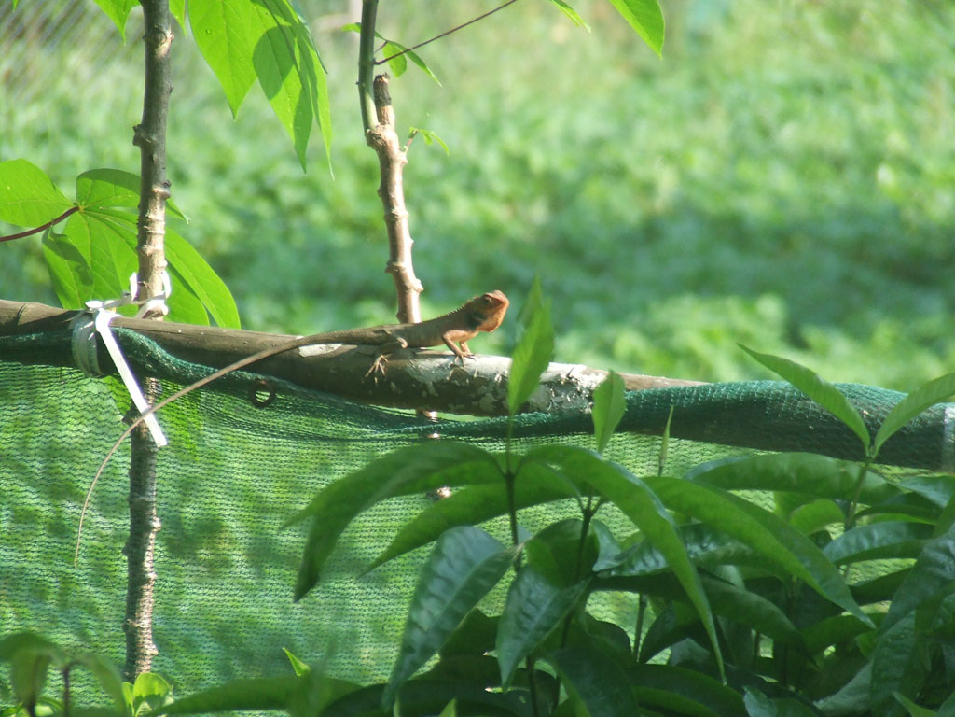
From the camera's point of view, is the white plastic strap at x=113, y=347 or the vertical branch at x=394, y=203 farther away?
The vertical branch is the farther one.
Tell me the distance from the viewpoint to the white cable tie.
Somewhere near 100.2 cm.
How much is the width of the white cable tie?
Probably around 0.9 cm.
